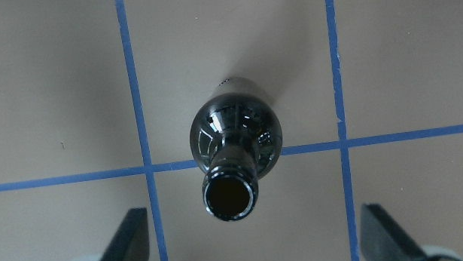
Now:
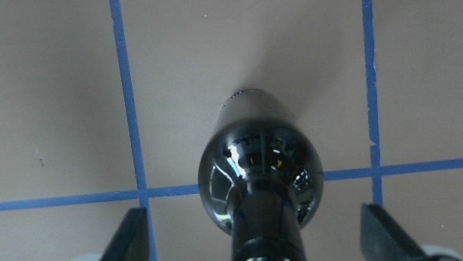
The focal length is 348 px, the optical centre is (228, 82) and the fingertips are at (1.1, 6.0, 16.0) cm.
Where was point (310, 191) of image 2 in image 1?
[271, 146]
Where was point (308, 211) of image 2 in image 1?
[269, 161]
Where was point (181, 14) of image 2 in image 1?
[176, 18]
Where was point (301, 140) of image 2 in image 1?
[267, 110]
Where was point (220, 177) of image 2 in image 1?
[204, 138]
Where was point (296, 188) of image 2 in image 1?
[259, 143]
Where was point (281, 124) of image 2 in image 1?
[254, 98]
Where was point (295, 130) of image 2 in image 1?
[265, 105]
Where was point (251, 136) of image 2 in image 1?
[228, 107]
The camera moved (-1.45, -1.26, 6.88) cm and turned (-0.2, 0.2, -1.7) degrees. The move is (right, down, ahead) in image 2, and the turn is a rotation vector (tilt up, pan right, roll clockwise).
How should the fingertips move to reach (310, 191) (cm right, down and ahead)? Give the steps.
In image 1: (271, 146)
Lens distortion: small
Without the rotation = (271, 146) rotated by (0.2, -0.2, 1.7) degrees = (268, 146)
Disparity in y = 146 - 191 = -45 px
Pixels from centre = 146 - 82 = 64 px
Depth = (focal length × move down - pixels from centre × move ahead) / disparity = (348 × (-1.26) - 64 × 6.88) / (-45) = (-438.48 - 440.32) / (-45) = -878.8 / (-45) = 19.5 cm
Right of the camera = (x - centre x) × depth / focal length = (310 - 228) × 19.5 / 348 = 4.6 cm
Down from the camera = (y - centre y) × depth / focal length = (191 - 82) × 19.5 / 348 = 6.1 cm
From the fingertips = (right, down, depth) - fingertips = (4.6, 6.1, 19.5) - (1.1, 6.0, 16.0) = (3.5, 0.1, 3.5) cm
Would the fingertips close on that exact spot? no
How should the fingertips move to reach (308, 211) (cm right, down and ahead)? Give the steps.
In image 1: (269, 161)
Lens distortion: small
Without the rotation = (269, 161) rotated by (0.2, -0.2, 1.7) degrees = (265, 161)
Disparity in y = 161 - 211 = -50 px
Pixels from centre = 161 - 82 = 79 px
Depth = (focal length × move down - pixels from centre × move ahead) / disparity = (348 × (-1.26) - 79 × 6.88) / (-50) = (-438.48 - 543.52) / (-50) = -982 / (-50) = 19.6 cm
Right of the camera = (x - centre x) × depth / focal length = (308 - 228) × 19.6 / 348 = 4.5 cm
Down from the camera = (y - centre y) × depth / focal length = (211 - 82) × 19.6 / 348 = 7.3 cm
From the fingertips = (right, down, depth) - fingertips = (4.5, 7.3, 19.6) - (1.1, 6.0, 16.0) = (3.4, 1.3, 3.6) cm
Would the fingertips close on that exact spot? no
